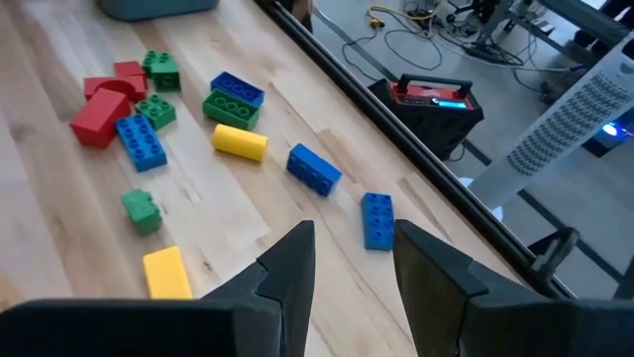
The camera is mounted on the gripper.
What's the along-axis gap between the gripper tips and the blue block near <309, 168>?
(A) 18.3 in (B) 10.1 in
(B)
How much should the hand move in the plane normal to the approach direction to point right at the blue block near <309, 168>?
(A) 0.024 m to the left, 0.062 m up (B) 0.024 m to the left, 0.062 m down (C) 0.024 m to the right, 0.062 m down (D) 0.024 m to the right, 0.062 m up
(B)
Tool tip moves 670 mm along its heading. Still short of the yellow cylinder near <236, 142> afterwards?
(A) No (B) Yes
(A)
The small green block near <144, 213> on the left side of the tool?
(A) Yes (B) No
(A)
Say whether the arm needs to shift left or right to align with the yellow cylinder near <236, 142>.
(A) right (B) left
(B)
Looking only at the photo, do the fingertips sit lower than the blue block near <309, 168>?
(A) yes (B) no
(A)
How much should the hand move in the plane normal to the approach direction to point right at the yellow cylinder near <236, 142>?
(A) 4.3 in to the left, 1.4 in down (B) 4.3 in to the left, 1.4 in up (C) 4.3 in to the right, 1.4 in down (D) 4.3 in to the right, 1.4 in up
(A)
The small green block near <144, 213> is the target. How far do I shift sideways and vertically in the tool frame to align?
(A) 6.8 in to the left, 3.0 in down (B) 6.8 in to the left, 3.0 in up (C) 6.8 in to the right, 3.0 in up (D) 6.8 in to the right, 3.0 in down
(A)
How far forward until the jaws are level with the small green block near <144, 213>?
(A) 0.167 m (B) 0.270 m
(A)
